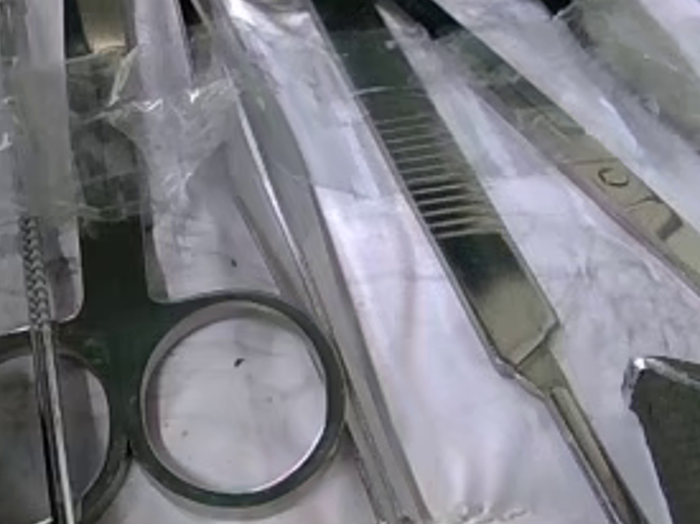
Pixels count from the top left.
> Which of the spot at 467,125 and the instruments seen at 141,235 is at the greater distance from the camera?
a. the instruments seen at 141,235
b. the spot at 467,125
b. the spot at 467,125
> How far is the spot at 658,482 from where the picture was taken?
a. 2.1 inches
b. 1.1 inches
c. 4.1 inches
c. 4.1 inches
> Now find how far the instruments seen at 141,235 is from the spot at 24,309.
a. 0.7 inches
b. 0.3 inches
a. 0.7 inches
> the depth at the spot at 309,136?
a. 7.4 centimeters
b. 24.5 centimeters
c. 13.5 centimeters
c. 13.5 centimeters
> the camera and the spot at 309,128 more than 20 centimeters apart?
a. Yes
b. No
b. No
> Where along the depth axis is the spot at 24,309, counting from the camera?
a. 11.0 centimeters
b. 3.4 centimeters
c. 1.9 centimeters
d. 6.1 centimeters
a. 11.0 centimeters
